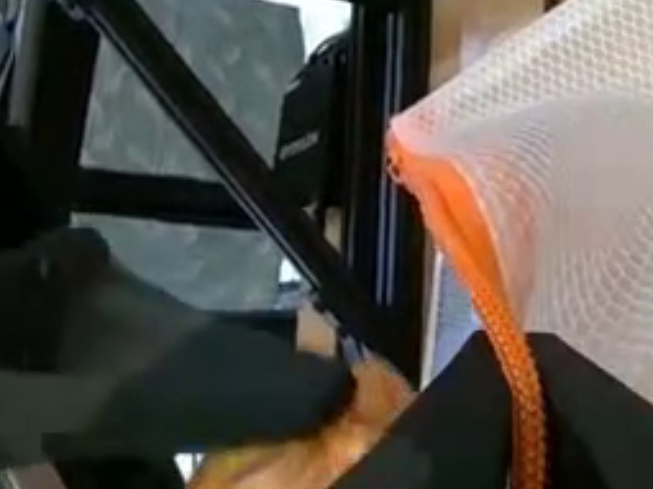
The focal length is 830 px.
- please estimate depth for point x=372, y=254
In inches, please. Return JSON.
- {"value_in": 20.2}
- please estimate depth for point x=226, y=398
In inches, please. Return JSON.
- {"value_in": 6.0}
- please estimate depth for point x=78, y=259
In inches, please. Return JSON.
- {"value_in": 7.0}
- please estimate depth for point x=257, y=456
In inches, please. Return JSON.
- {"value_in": 5.9}
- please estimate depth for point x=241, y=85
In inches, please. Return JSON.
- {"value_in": 88.3}
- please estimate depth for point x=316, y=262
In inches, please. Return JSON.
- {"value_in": 18.4}
